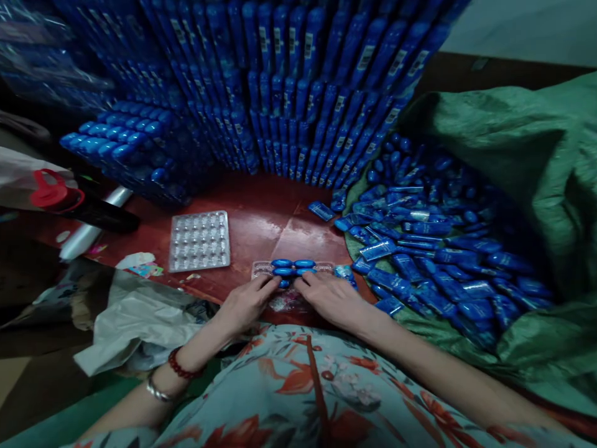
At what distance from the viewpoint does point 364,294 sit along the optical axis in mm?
390

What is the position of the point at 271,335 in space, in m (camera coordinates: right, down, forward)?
(-0.047, 0.245, 0.323)

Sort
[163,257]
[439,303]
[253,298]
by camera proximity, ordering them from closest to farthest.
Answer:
[253,298] → [439,303] → [163,257]

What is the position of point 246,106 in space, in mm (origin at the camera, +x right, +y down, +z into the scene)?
(-94, -275, 337)

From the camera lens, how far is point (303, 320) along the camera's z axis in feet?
1.224

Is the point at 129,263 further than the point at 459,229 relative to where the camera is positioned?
No

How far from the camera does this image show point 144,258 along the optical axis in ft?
1.332

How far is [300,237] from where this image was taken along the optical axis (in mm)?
448

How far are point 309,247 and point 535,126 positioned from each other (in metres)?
0.420

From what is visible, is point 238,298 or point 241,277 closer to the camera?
point 238,298

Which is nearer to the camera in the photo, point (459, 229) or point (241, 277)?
point (241, 277)

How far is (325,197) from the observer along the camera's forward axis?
0.502 m

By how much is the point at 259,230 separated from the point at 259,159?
0.237 m

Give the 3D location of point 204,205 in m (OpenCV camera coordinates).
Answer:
(-0.242, -0.063, 0.481)

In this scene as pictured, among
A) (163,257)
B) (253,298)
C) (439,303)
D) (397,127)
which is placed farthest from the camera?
(397,127)

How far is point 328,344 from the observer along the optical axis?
27.2 centimetres

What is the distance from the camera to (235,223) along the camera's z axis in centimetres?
45.7

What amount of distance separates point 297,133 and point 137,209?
448 millimetres

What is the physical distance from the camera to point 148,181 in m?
0.349

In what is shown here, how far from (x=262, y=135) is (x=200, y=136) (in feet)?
0.488

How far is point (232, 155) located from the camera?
1.505ft

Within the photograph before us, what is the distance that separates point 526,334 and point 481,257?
155 mm

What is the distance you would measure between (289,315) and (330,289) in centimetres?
16.4
